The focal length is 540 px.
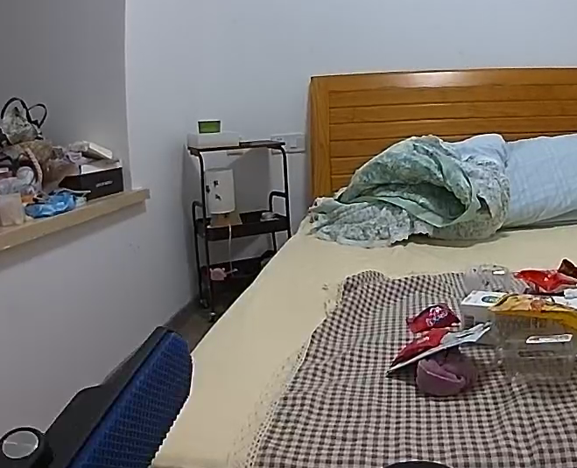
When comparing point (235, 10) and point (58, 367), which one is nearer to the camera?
point (58, 367)

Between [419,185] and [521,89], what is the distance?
1028mm

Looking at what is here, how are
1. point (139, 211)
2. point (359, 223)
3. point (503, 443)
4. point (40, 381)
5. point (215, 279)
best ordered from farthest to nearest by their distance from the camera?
point (215, 279)
point (139, 211)
point (359, 223)
point (40, 381)
point (503, 443)

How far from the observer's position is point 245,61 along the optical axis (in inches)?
96.31

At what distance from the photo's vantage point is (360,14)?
2.33 metres

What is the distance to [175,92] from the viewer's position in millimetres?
2243

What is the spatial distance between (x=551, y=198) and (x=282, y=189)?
124.2cm

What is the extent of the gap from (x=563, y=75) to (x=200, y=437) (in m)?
2.27

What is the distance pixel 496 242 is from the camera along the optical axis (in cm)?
152.7

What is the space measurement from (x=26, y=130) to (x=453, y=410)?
160.4cm

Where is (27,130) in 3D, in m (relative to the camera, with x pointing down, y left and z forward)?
(-0.318, 0.902, 1.667)

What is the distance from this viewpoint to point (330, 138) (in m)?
2.36

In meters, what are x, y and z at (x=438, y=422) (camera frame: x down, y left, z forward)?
(0.238, -0.176, 0.629)

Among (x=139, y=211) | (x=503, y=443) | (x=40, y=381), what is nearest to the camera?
(x=503, y=443)

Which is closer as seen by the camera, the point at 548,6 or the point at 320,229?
the point at 320,229

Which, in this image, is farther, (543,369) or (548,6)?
(548,6)

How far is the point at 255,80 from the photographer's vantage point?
2455 millimetres

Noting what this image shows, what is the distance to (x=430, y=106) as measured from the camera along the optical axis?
2278 millimetres

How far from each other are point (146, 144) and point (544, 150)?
1.49m

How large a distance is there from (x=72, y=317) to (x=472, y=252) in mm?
1184

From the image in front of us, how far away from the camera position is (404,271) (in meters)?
1.31

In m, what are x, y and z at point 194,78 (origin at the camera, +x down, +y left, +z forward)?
(-0.709, 0.456, 2.438)

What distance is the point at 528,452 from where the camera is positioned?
1.747ft
